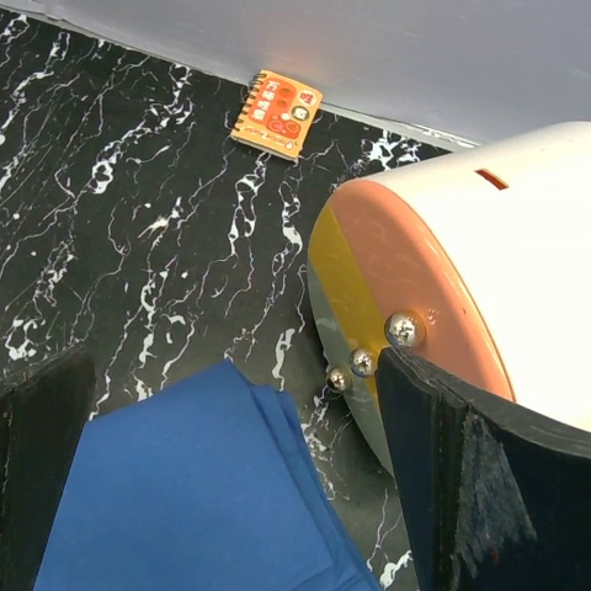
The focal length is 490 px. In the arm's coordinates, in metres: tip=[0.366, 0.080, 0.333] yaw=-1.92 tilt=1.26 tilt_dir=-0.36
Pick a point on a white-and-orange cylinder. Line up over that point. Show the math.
White-and-orange cylinder: pixel (518, 283)
Going straight down, the gripper lands at: (230, 439)
Error right in the image ~ 0.139 m
Error up in the image ~ 0.054 m
Image right, in the arm's axes = (cos(yaw), sin(yaw)) = (cos(-1.92), sin(-1.92)) = (-0.342, -0.940)
Image up, in the arm's axes = (-sin(yaw), cos(yaw)) = (0.940, -0.342)
Move = error right * image right + error up * image up = 0.139 * (-0.342, -0.940) + 0.054 * (0.940, -0.342) = (0.003, -0.149) m
New position = tip + move = (0.366, 0.080) + (0.003, -0.149) = (0.369, -0.069) m
Length of the move = sqrt(0.003**2 + (-0.149)**2) = 0.149 m
Lined up before the move (within 0.02 m)? 0.149 >= 0.02, so no
